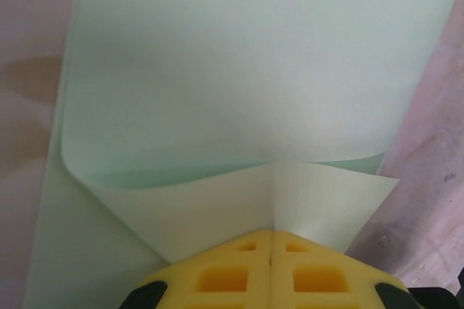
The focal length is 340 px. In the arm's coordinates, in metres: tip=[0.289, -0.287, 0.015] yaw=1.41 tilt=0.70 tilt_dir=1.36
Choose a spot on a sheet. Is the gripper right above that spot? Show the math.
Sheet: pixel (257, 44)
Where the gripper would land: (265, 241)
Offset right in the picture ≈ -0.001 m
Offset up in the picture ≈ 0.057 m
Picture right, in the arm's axes = (cos(yaw), sin(yaw)) = (cos(1.41), sin(1.41)) = (0.160, 0.987)
Picture up, in the arm's axes = (-sin(yaw), cos(yaw)) = (-0.987, 0.160)
Move = offset right × picture right + offset up × picture up = -0.001 × (0.160, 0.987) + 0.057 × (-0.987, 0.160) = (-0.056, 0.008) m
Target = tip + move = (0.289, -0.287) + (-0.056, 0.008) = (0.233, -0.279) m
Length of the move = √((-0.056)² + 0.008²) = 0.057 m
Lined up (within 0.02 m)? 0.057 ≥ 0.02, so no
